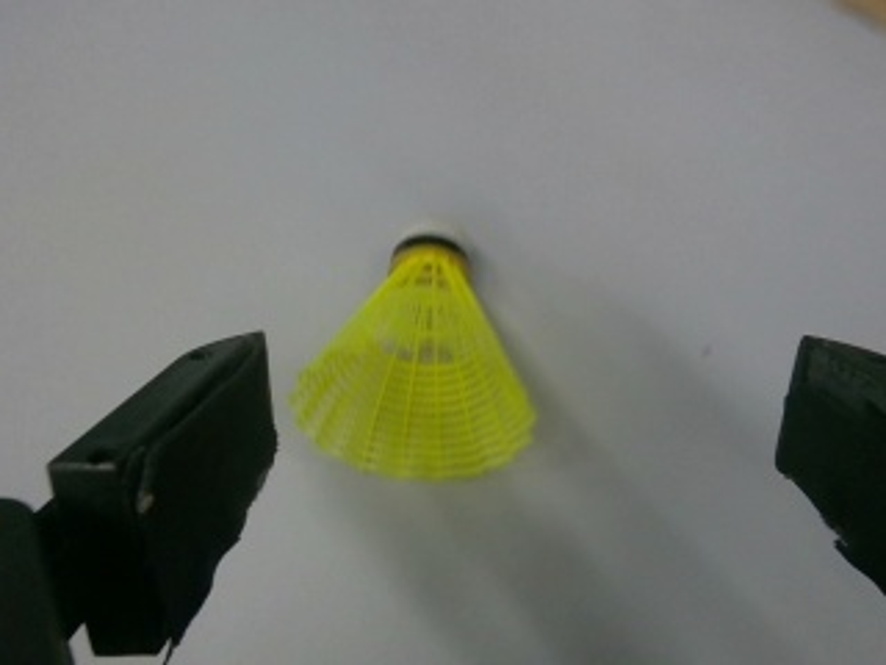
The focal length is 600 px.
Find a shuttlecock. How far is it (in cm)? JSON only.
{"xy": [416, 369], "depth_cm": 19.1}
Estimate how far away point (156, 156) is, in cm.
23.5
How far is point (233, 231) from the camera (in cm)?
22.1
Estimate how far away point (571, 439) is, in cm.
18.9
